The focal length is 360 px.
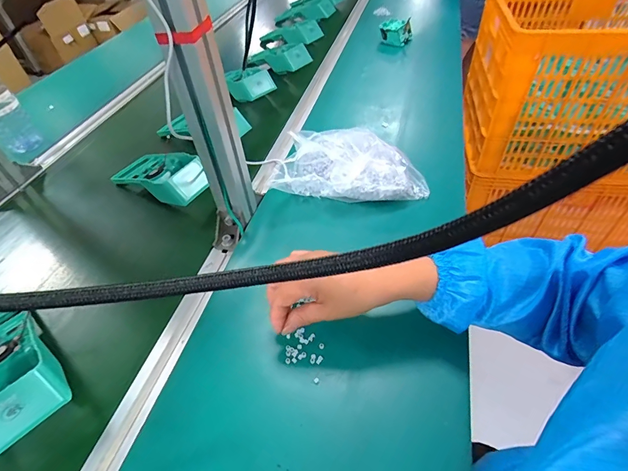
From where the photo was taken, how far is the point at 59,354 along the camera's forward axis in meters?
0.403

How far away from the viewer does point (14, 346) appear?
398mm

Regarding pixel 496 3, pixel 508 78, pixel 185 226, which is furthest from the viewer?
pixel 496 3

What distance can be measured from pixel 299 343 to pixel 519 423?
423 millimetres

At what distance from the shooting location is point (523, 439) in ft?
1.826

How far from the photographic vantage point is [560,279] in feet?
1.094

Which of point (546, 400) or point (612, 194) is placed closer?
point (546, 400)

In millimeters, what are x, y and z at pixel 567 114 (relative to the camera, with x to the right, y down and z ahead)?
(667, -318, 945)

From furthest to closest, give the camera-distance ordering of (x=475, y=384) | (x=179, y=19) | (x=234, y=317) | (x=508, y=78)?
(x=508, y=78), (x=475, y=384), (x=234, y=317), (x=179, y=19)

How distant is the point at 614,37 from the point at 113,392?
1.126 m

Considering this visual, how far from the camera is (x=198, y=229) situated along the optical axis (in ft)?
1.750

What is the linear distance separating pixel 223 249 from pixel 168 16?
0.280m

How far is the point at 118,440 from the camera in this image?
0.339m

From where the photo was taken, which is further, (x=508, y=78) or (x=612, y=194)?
(x=612, y=194)

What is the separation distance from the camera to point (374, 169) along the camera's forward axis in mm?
550

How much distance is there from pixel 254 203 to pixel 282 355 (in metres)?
0.229

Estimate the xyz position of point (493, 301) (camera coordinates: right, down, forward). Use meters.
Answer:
(0.173, 0.064, 0.345)

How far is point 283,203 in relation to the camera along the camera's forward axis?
0.519m

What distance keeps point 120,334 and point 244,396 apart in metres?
0.225

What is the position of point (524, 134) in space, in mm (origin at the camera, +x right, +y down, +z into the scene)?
(590, -284, 1003)

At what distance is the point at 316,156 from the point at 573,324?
0.401 m

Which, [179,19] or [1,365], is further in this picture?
[1,365]

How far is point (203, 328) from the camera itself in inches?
16.60
